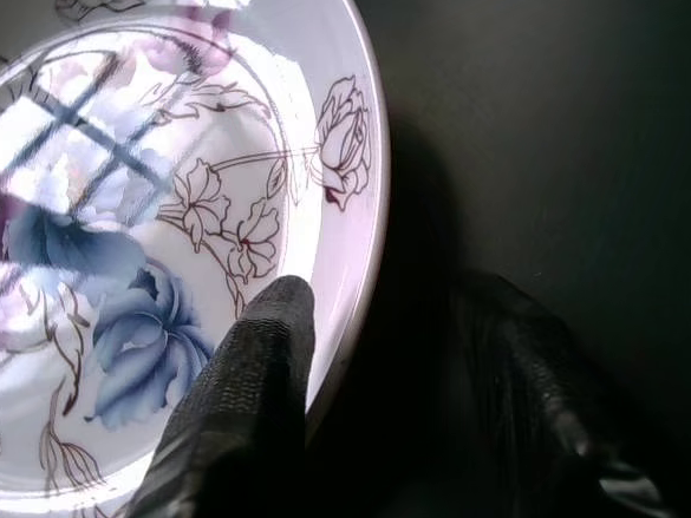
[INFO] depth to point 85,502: 13 centimeters
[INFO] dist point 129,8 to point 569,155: 15 centimeters
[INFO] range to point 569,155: 12 centimeters
